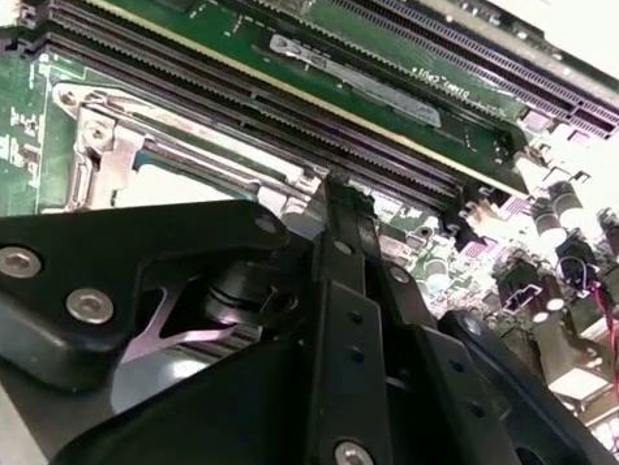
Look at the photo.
<question>Could you estimate how far pixel x=42, y=271 is from the camera? Report lengths in centimeters. Roughly is fine.</question>
<answer>Approximately 7 centimetres.</answer>
<question>How far are pixel x=506, y=255 and pixel x=42, y=271 from each other? Report lengths in centimeters. Roughly is fine.</question>
<answer>Approximately 16 centimetres.</answer>
<question>How far is pixel x=29, y=70 beyond pixel x=293, y=427 as seen from the camera? Report lengths in centimeters. Roughly is fine.</question>
<answer>Approximately 9 centimetres.</answer>
<question>Would you say pixel x=299, y=456 or pixel x=123, y=57 is farther from the camera?</question>
<answer>Pixel x=123, y=57.</answer>
<question>In this image, which is closer: pixel x=506, y=255 or pixel x=352, y=298?</question>
<answer>Pixel x=352, y=298.</answer>
<question>What's the distance between pixel x=299, y=456 and pixel x=29, y=70? Report lengths in centimeters. Roughly is fine.</question>
<answer>Approximately 15 centimetres.</answer>
